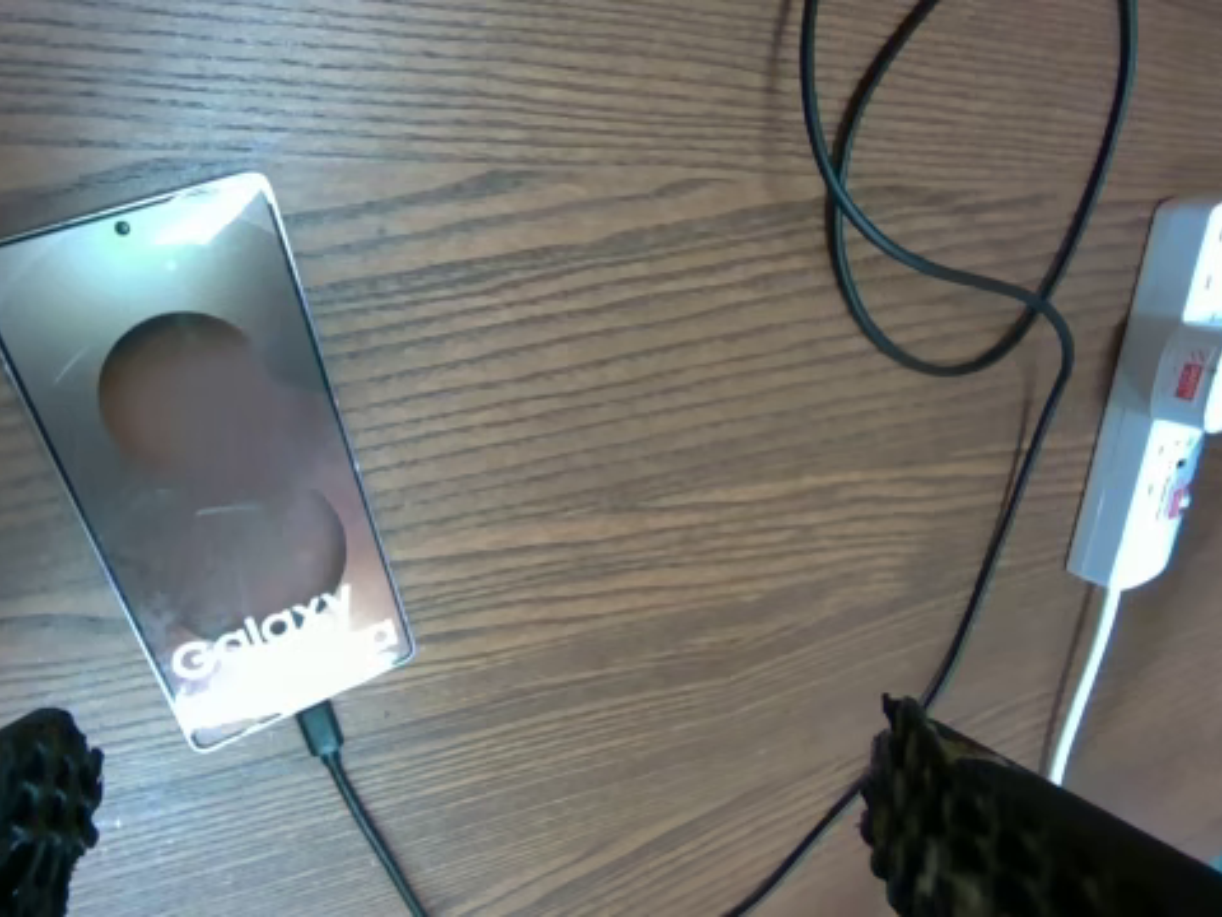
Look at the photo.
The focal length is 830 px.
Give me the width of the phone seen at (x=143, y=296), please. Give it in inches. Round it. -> 3 inches
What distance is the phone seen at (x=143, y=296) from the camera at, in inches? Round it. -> 9 inches
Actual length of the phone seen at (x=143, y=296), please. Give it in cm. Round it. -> 16 centimeters
